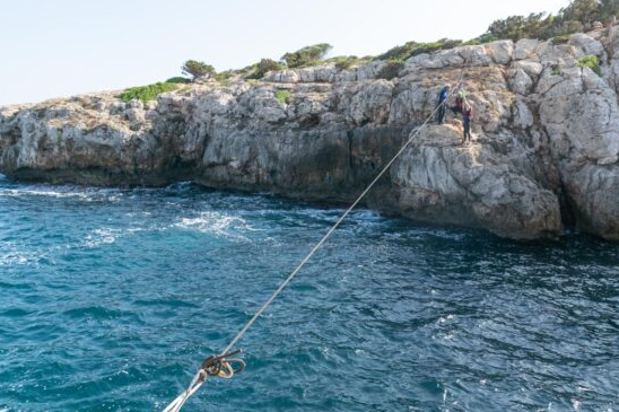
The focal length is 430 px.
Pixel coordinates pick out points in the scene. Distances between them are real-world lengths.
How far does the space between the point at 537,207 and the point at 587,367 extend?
1214cm

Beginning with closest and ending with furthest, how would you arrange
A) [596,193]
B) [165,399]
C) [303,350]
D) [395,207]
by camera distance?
[165,399] < [303,350] < [596,193] < [395,207]

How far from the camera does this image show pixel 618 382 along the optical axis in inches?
473

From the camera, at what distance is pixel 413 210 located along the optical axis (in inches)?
1083

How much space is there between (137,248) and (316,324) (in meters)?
12.1

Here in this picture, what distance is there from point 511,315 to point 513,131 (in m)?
14.7

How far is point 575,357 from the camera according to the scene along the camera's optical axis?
1315cm

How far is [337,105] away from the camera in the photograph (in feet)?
112

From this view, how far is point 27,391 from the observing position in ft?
37.0

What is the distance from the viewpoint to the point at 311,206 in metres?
32.3

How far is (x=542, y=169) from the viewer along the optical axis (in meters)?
25.6

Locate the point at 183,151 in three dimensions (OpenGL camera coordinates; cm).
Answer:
(-1139, 491, -3912)

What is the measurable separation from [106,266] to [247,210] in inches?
476

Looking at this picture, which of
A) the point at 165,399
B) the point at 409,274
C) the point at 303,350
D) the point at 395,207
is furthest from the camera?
the point at 395,207

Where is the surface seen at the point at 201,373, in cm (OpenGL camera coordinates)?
(-186, -288, -750)

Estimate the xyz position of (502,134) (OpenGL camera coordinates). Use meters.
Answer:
(11.54, 4.27, -26.13)

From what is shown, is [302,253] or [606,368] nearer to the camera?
[606,368]

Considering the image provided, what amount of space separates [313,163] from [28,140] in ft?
90.6

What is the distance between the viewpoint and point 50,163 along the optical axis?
39592 millimetres

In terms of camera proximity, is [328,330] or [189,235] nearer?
[328,330]

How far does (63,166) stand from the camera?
3948 centimetres

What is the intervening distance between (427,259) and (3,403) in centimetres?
1693

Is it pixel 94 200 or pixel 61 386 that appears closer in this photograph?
pixel 61 386
